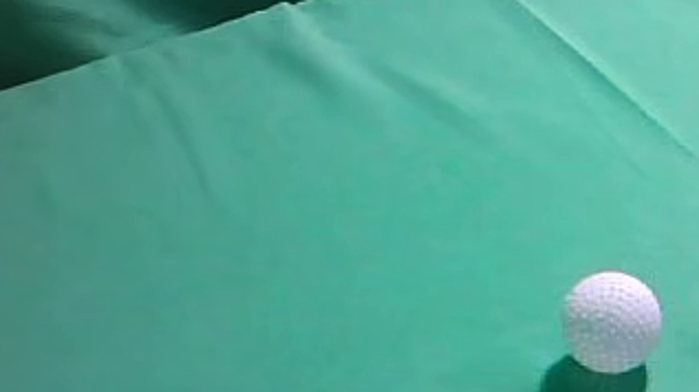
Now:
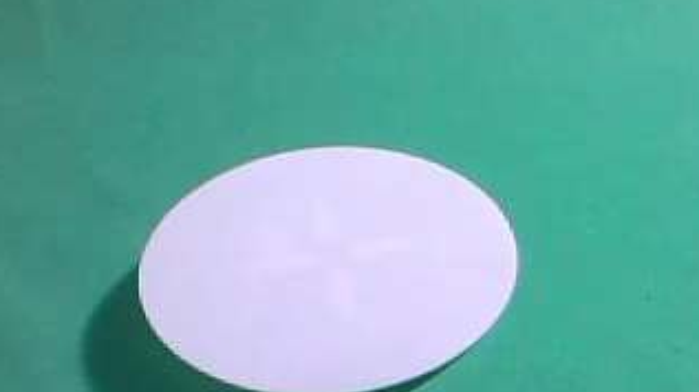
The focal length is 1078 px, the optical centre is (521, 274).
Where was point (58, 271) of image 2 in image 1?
out of view
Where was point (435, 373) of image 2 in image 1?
out of view
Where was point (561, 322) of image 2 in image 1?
out of view
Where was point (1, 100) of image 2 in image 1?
out of view
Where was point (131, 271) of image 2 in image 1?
out of view
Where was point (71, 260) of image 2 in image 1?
out of view
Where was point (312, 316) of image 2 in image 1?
out of view
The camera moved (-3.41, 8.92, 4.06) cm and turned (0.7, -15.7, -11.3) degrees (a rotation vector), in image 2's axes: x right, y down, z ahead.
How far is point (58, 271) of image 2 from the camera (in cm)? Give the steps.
Match in image 1: out of view, so can't triangulate
Depth ≈ 30.3 cm
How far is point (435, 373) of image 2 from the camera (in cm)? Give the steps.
Match in image 1: out of view, so can't triangulate
Depth ≈ 26.0 cm
